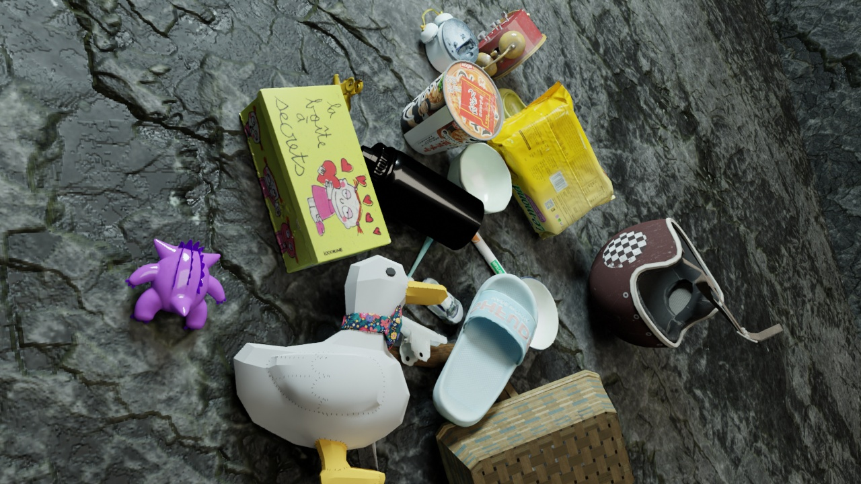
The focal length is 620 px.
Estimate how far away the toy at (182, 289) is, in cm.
65.5
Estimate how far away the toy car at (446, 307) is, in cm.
91.6
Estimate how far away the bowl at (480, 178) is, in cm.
99.6
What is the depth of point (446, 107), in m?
0.881
